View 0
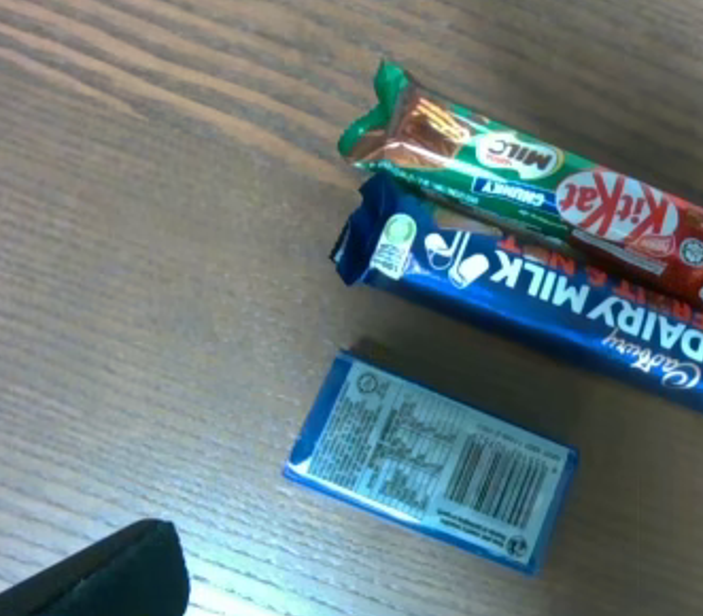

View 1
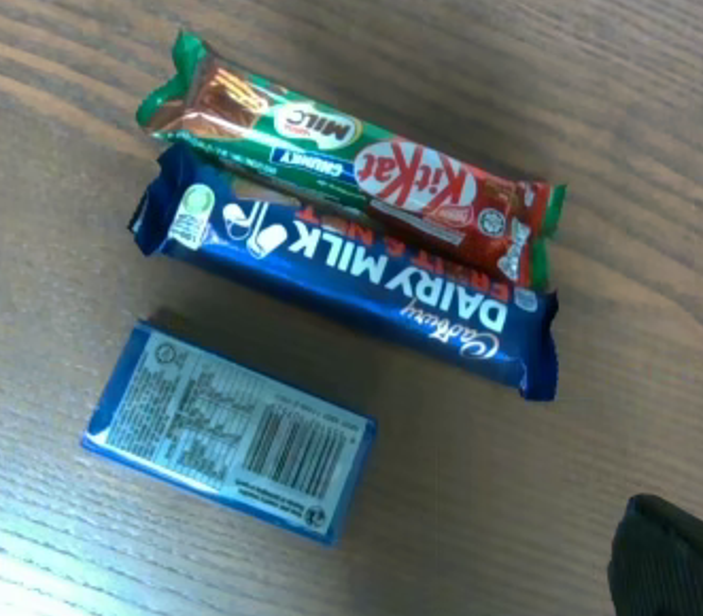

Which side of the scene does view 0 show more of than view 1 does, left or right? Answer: left
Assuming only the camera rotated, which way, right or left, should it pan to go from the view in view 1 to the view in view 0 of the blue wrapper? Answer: left
